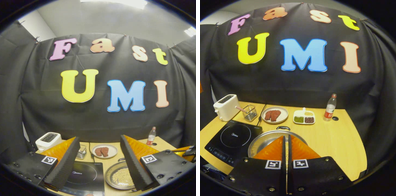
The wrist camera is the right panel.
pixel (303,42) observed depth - 50.1 cm.
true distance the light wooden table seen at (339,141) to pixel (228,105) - 80.6 cm.
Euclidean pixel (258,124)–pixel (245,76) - 47.6 cm.
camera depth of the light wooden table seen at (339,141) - 43.5 cm.
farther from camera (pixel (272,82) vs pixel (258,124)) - Pixel (272,82).
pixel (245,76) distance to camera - 64.2 cm.
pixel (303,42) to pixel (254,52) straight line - 38.6 cm.
